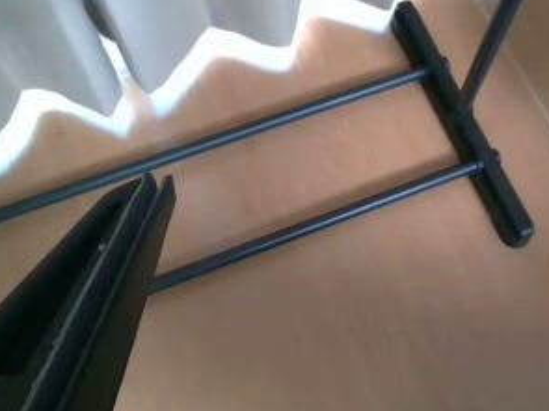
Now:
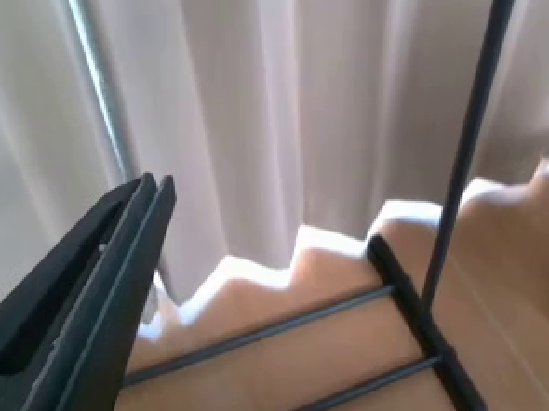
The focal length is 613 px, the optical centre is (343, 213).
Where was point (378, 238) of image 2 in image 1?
[407, 7]
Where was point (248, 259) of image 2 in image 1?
[237, 32]
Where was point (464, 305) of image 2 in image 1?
[511, 95]
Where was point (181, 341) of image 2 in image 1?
[154, 134]
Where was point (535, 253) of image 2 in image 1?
out of view
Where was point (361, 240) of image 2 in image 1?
[385, 9]
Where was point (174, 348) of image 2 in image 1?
[144, 142]
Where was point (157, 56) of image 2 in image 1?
out of view
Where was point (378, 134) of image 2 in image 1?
out of view
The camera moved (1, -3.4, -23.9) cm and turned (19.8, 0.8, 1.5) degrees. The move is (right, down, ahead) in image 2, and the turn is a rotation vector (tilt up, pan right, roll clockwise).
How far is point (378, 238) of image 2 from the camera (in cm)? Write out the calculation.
Match in image 1: (407, 7)
Lens distortion: small
Corrected for the turn = (407, 7) rotated by (-19.8, -0.8, -1.5) degrees = (393, 225)
Parallax in x = 393 − 378 = 15 px
Pixels from centre = 393 − 343 = 50 px
Depth = (focal length × move right − pixels from centre × move ahead) ÷ parallax = (613 × 1 − 50 × (-23.9)) ÷ 15 = (613 − (-1195)) ÷ 15 = 1808 ÷ 15 = 120.5 cm
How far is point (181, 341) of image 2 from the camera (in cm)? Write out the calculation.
Match in image 1: (154, 134)
Lens distortion: small
Corrected for the turn = (154, 134) rotated by (-19.8, -0.8, -1.5) degrees = (142, 354)
Parallax in x = 142 − 181 = -39 px
Pixels from centre = 142 − 343 = -201 px
Depth = (focal length × move right − pixels from centre × move ahead) ÷ parallax = (613 × 1 − (-201) × (-23.9)) ÷ (-39) = (613 − 4803.9) ÷ (-39) = -4190.9 ÷ (-39) = 107.5 cm
